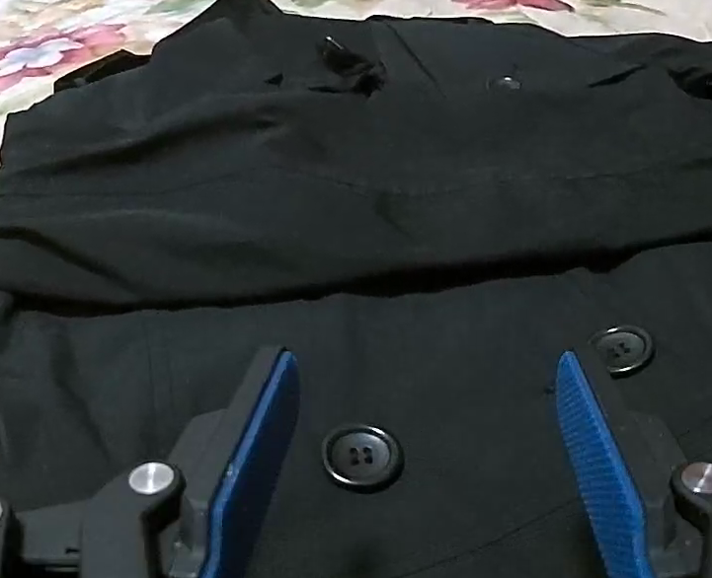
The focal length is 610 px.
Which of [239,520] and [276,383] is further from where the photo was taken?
[276,383]

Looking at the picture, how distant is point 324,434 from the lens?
7.43 inches

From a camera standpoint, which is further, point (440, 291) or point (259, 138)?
point (259, 138)

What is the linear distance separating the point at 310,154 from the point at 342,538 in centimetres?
19.2

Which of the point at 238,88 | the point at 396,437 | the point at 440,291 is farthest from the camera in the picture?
the point at 238,88

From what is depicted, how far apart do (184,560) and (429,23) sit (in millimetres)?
451

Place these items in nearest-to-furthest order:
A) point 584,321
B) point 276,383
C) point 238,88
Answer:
point 276,383
point 584,321
point 238,88

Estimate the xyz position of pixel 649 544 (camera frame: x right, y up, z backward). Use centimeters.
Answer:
(3.7, -3.5, -6.8)

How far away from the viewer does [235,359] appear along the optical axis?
21.5 cm

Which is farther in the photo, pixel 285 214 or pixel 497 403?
pixel 285 214

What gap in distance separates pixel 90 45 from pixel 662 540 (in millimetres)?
628

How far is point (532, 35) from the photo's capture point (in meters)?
0.415

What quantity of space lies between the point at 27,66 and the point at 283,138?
38.6cm

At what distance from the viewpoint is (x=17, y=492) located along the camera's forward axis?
0.159 meters

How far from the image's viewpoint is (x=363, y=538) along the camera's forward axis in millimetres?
158

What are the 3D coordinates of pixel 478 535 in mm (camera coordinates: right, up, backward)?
(31, -68, -153)

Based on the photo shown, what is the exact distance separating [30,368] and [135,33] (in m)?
0.476

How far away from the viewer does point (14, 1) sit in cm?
76.3

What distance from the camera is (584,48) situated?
388 mm

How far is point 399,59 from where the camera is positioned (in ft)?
1.349

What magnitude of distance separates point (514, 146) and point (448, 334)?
0.136m

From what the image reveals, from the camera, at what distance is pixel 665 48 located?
0.358m

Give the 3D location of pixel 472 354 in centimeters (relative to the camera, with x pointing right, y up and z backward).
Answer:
(4.0, -2.3, -21.0)
